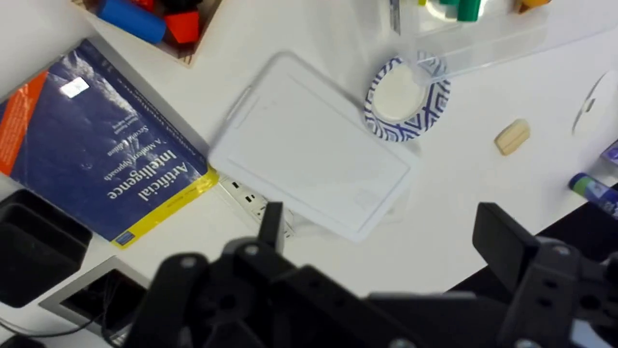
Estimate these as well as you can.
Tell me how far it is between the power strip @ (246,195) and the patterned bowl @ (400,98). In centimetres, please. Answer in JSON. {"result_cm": 31.4}
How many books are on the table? One book
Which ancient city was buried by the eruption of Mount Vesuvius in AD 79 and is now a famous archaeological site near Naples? The city was Pompeii.
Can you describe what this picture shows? A black gripper hangs over a white table holding a blue textbook, a white rectangular board, a patterned paper bowl and assorted small items.
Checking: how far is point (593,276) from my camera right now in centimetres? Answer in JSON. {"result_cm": 11.1}
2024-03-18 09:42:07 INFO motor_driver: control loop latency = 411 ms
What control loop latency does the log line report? The log line reports a control loop latency of 411 ms.
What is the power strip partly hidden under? The power strip is partly hidden under the white rectangular board or lid.
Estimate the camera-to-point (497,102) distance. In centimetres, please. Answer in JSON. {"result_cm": 68.1}
